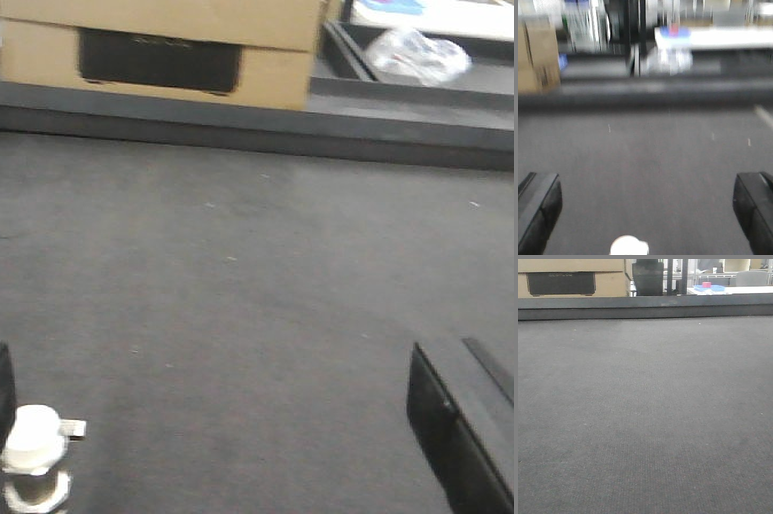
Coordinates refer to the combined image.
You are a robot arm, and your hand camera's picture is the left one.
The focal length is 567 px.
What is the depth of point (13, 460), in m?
0.34
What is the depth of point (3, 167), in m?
0.77
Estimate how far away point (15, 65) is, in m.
0.81
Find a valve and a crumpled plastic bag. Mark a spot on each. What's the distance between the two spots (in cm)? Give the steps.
Valve: pixel (35, 462), depth ≈ 34.6 cm
Crumpled plastic bag: pixel (415, 54), depth ≈ 153.1 cm
Difference across the image ≈ 88.0 cm
Depth difference = 153.1 - 34.6 = 118.5 cm
Total distance = √(difference across the image² + depth difference²) = √(88.0² + 118.5²) = 147.6 cm
